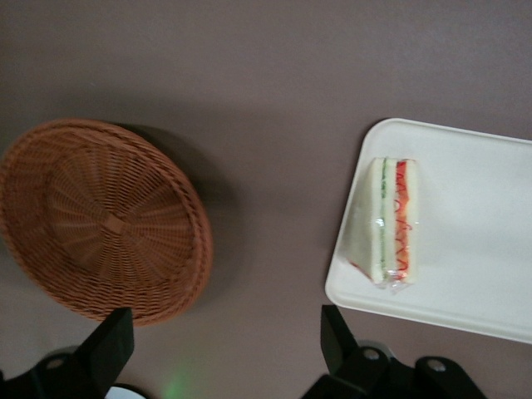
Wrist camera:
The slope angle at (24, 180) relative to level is 60 degrees.
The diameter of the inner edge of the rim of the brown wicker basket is 10.7 inches.
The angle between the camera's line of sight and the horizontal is 68 degrees.
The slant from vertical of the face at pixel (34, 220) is 32 degrees.
